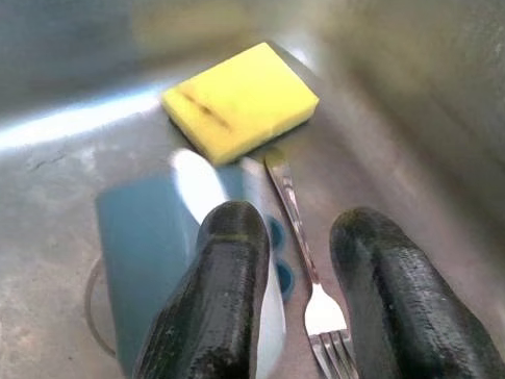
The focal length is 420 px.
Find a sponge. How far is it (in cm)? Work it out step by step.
Pixel: (248, 99)
Edges: (184, 133), (294, 74)
Apparent size = sqrt((294 - 184)^2 + (133 - 74)^2) = 125 px
Physical size ≈ 8.9 cm
Distance from the camera = focal length * physical size / apparent size = 420 * 8.9 / 125 = 29.9 cm
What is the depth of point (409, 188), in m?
0.28
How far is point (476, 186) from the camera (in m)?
0.26
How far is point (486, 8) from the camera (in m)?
0.22
